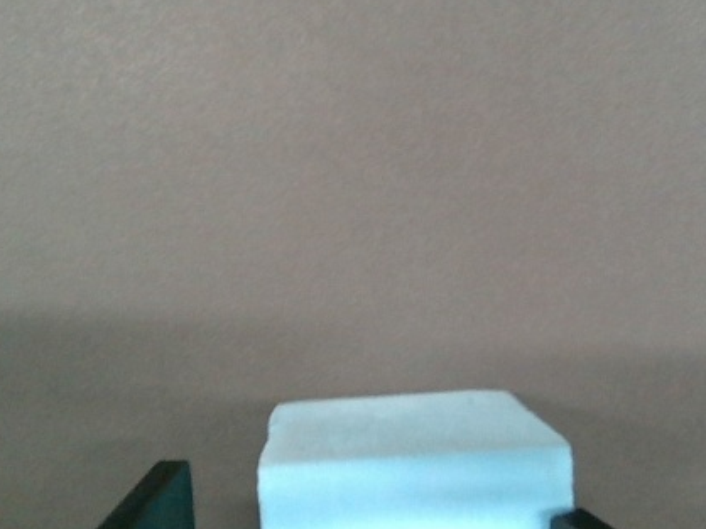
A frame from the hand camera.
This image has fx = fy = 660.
Input: What is the distance between the camera and the point at <12, 286> (millimeters)?
Output: The point at <12, 286> has a depth from the camera of 193 mm.
Input: Locate the blue block and estimate the distance from the camera (millimeters).
Output: <412, 496>, 130 mm
Input: From where this photo was taken, how far away is the point at <651, 151> (millimeters)?
Output: The image puts the point at <651, 151> at a depth of 170 mm.
